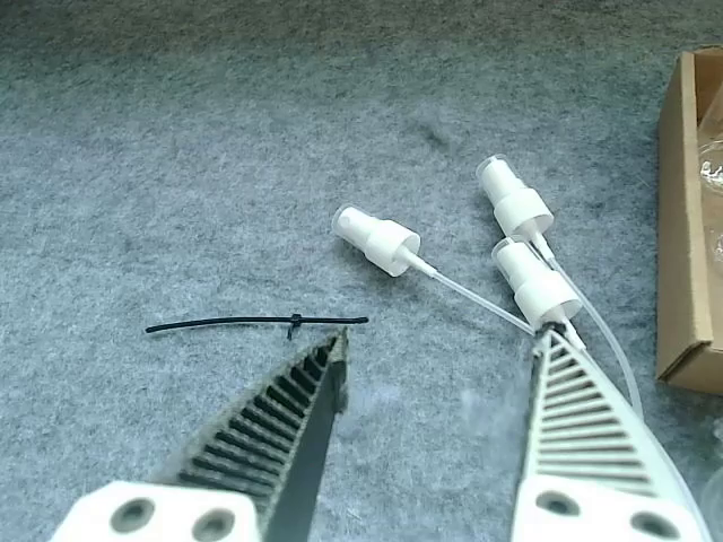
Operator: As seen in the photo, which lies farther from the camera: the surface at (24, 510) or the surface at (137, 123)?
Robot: The surface at (137, 123).
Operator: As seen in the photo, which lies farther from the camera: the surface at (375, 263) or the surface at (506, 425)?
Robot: The surface at (375, 263).
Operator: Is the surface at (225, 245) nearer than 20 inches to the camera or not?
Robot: Yes.
